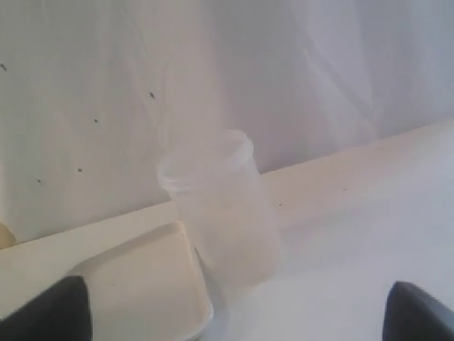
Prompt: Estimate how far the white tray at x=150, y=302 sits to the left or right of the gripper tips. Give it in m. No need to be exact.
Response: Estimate: 0.09 metres left.

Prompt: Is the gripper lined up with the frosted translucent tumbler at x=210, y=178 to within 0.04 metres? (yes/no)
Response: No

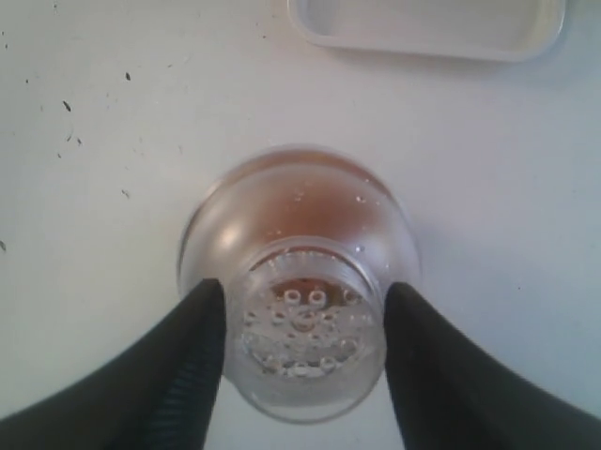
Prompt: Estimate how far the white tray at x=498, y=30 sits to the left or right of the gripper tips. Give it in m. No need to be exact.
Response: Estimate: 0.13 metres right.

